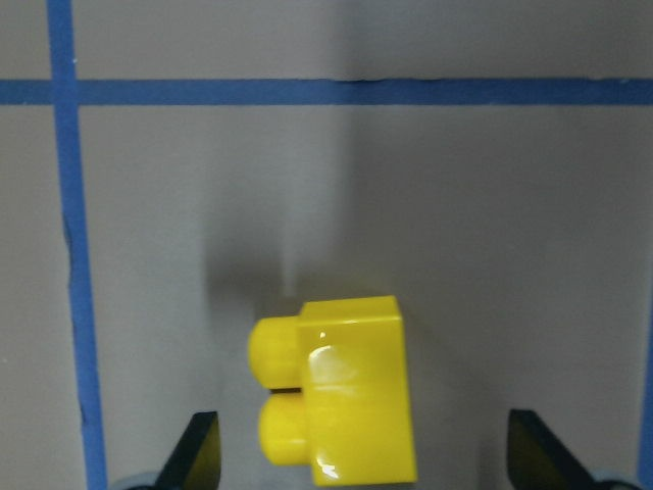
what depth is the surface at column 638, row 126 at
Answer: 7.1 inches
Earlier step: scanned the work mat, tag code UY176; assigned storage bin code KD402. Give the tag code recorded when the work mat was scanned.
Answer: UY176
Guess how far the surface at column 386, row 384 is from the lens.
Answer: 6.3 inches
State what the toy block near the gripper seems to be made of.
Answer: It seems to be made of shiny plastic.
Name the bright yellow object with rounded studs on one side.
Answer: A toy building brick
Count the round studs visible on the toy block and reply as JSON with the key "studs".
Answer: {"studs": 2}
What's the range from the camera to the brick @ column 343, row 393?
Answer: 6.4 inches
